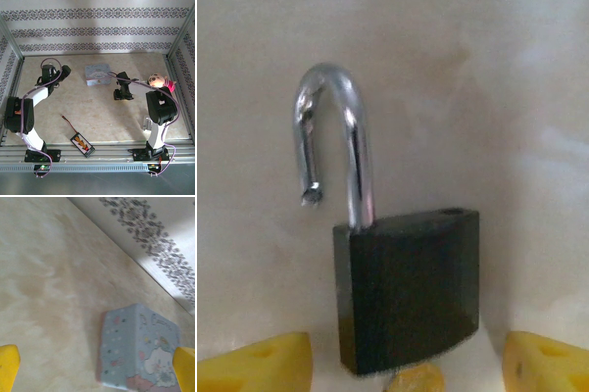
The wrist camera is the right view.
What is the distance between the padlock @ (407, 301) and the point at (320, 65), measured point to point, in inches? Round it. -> approx. 2 inches
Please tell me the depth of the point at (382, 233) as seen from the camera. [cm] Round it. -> approx. 7 centimetres
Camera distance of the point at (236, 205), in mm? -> approx. 93 millimetres
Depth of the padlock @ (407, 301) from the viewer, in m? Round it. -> approx. 0.07 metres
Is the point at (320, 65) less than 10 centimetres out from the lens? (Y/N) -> Y
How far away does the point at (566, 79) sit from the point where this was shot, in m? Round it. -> approx. 0.08 metres
